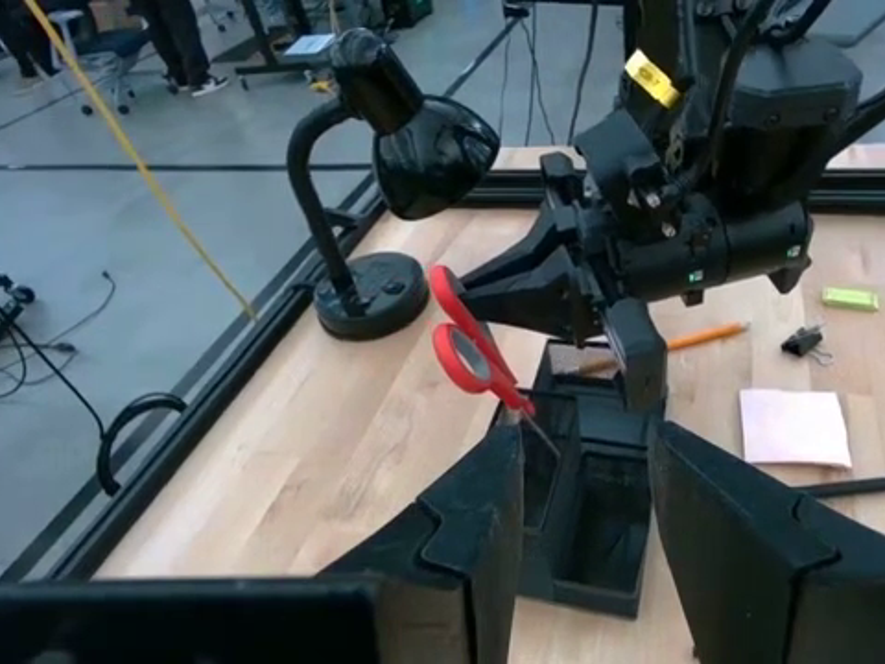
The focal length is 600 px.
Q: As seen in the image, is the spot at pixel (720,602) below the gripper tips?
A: yes
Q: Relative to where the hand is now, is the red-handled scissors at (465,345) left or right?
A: left
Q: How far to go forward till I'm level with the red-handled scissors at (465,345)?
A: 7.8 inches
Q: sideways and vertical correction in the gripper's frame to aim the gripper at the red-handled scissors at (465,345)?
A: left 1.7 inches and down 2.2 inches
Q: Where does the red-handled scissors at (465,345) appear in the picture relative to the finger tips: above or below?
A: above
